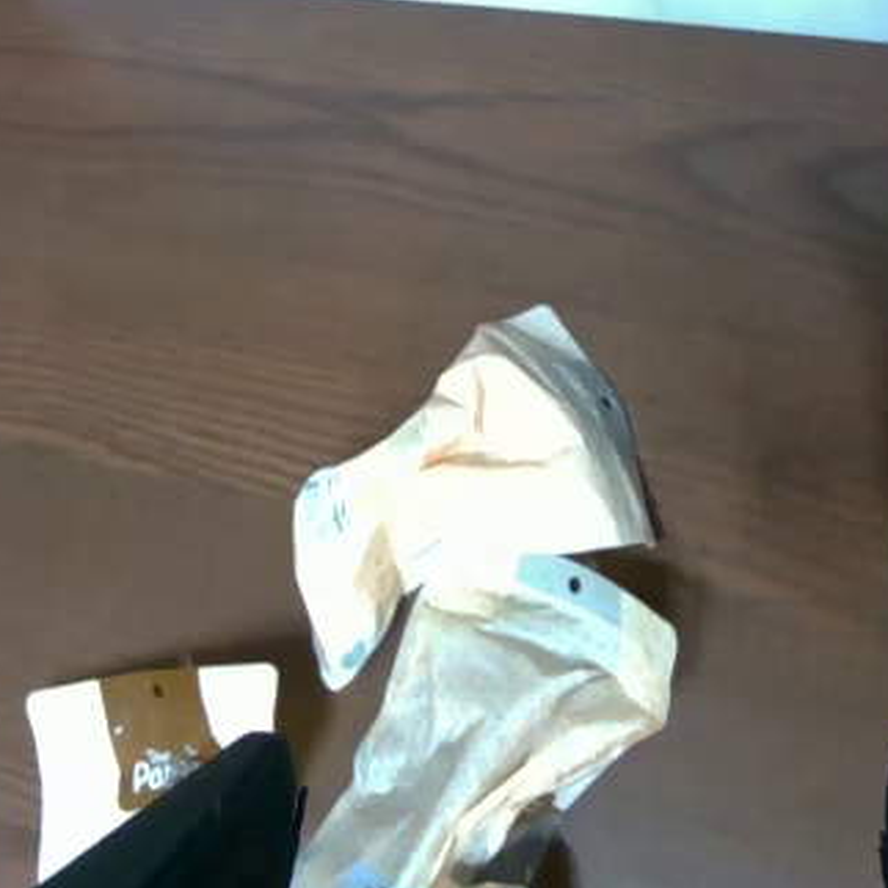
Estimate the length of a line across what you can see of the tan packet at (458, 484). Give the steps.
Real size ≈ 17.7 cm
Opposite edges: (296, 560), (621, 409)
Size in pixels = √((621 − 296)² + (560 − 409)²) = 358 px
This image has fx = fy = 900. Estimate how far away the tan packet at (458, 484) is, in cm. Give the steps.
Distance = focal length × real size ÷ size in pixels = 900 × 17.7 ÷ 358 = 44.5 cm
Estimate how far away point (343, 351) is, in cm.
51.2
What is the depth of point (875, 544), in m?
0.434
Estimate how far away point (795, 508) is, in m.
0.445
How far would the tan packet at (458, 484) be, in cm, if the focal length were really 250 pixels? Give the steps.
Distance = focal length × real size ÷ size in pixels = 250 × 17.7 ÷ 358 = 12.4 cm
